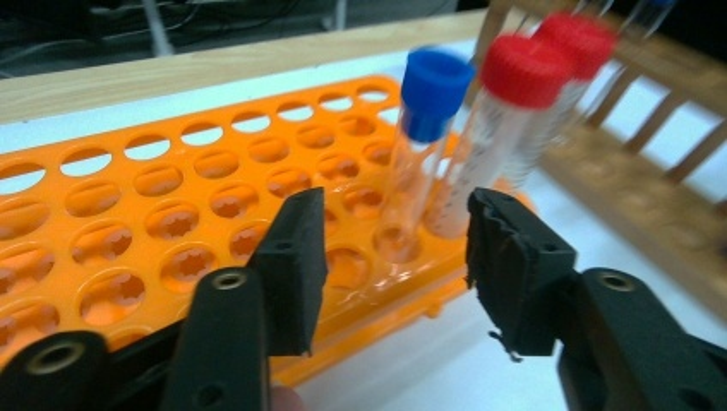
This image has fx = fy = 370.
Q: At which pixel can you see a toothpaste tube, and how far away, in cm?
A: I can't tell, because I don't see any toothpaste tube.
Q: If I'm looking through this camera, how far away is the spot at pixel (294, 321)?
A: From the look of it, the spot at pixel (294, 321) is 7.6 cm from the camera.
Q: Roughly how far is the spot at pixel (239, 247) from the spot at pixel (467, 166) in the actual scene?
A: Straight-line distance, the spot at pixel (239, 247) to the spot at pixel (467, 166): 8.1 cm.
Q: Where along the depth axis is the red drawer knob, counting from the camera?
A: The camera can't see the red drawer knob from here.
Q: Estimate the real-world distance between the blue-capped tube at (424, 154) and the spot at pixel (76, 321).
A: Going straight from the blue-capped tube at (424, 154) to the spot at pixel (76, 321) covers 10.9 cm.
